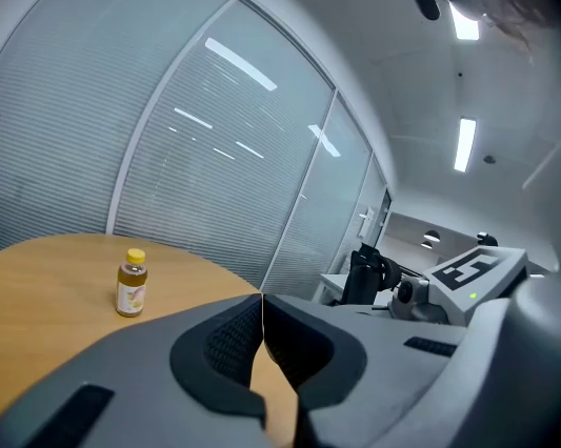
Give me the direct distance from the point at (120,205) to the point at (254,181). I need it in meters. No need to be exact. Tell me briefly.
The distance separating the point at (120,205) and the point at (254,181) is roughly 0.74 meters.
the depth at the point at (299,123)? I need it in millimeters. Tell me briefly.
Measured from the camera, the point at (299,123) is 1033 millimeters away.
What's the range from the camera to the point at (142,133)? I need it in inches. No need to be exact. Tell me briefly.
In this image, the depth of the point at (142,133) is roughly 19 inches.
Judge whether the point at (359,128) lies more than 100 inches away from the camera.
nope
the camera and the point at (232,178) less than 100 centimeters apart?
yep
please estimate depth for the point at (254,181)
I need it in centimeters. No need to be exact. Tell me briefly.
Measured from the camera, the point at (254,181) is 95 centimeters away.
